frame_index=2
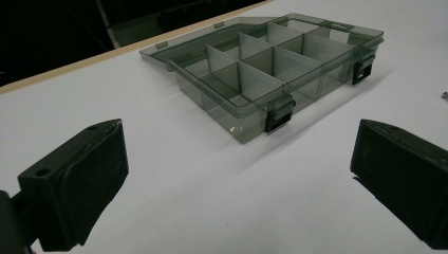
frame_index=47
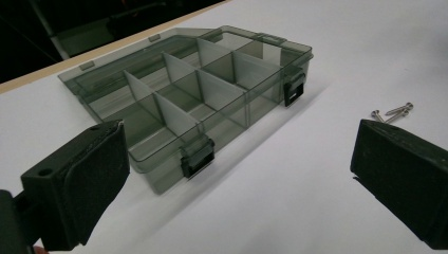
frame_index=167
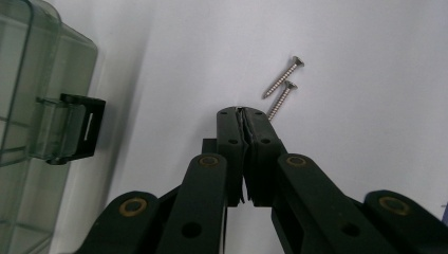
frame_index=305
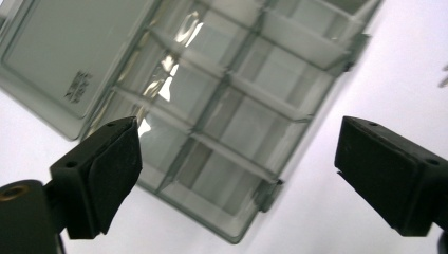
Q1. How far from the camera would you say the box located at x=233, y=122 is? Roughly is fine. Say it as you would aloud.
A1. nineteen centimetres

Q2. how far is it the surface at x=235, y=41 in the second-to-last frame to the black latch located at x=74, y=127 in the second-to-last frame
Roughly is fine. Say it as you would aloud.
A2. eight centimetres

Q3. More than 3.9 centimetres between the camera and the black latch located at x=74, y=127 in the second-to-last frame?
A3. yes

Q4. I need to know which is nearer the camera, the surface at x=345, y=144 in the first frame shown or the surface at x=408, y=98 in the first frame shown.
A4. the surface at x=345, y=144 in the first frame shown

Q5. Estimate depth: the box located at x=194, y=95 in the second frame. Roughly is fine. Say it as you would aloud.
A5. twenty-three centimetres

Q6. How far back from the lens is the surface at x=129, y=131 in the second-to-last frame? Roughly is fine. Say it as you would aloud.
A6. eleven centimetres

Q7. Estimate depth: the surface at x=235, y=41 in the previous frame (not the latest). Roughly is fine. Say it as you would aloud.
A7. eleven centimetres

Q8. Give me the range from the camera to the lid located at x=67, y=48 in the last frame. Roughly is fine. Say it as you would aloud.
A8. nineteen centimetres

